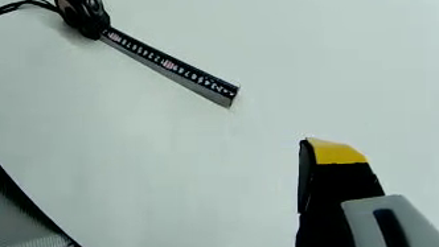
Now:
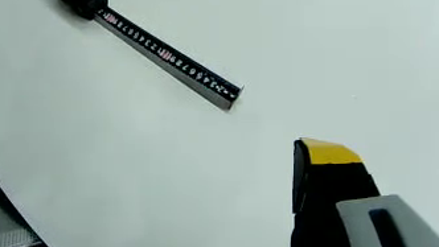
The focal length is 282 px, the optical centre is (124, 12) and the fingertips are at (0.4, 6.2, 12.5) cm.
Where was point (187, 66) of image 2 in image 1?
[188, 73]
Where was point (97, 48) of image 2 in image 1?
[103, 65]
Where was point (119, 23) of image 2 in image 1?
[123, 40]
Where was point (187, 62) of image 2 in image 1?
[188, 69]
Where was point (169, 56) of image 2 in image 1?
[172, 65]
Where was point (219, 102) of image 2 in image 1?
[221, 102]
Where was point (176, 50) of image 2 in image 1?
[177, 60]
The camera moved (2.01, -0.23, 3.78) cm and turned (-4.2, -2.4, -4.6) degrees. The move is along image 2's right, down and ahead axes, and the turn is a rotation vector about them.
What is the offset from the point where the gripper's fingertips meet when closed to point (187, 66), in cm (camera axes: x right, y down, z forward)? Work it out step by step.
Match in image 1: (188, 73)
Lens distortion: small
Corrected for the turn = (188, 73) rotated by (4.2, 2.4, 4.6) degrees = (195, 58)
Shift in x = 195 - 187 = 8 px, too small to triangulate
Depth ≈ 32.1 cm
Right of the camera ≈ 7.4 cm
Down from the camera ≈ 6.4 cm
From the fingertips = (right, down, depth) - fingertips = (7.4, 6.4, 32.1) - (0.4, 6.2, 12.5) = (7.0, 0.2, 19.6) cm
Would closing now pinch that exact spot? no
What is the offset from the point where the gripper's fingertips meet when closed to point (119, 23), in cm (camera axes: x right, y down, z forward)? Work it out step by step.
Match in image 1: (123, 40)
Lens distortion: small
Corrected for the turn = (123, 40) rotated by (4.2, 2.4, 4.6) degrees = (133, 20)
Shift in x = 133 - 119 = 14 px
Pixels from centre = 133 - 124 = 9 px
Depth = (focal length * move right - pixels from centre * move ahead) / shift = (282 * 2.01 - 9 * 3.78) / 14 = (566.82 - 34.02) / 14 = 532.8 / 14 = 38.1 cm
Right of the camera = (x - centre x) * depth / focal length = (119 - 124) * 38.1 / 282 = -0.7 cm
Down from the camera = (y - centre y) * depth / focal length = (23 - 12) * 38.1 / 282 = 1.5 cm
From the fingertips = (right, down, depth) - fingertips = (-0.7, 1.5, 38.1) - (0.4, 6.2, 12.5) = (-1.1, -4.7, 25.6) cm
Would closing now pinch that exact spot? no
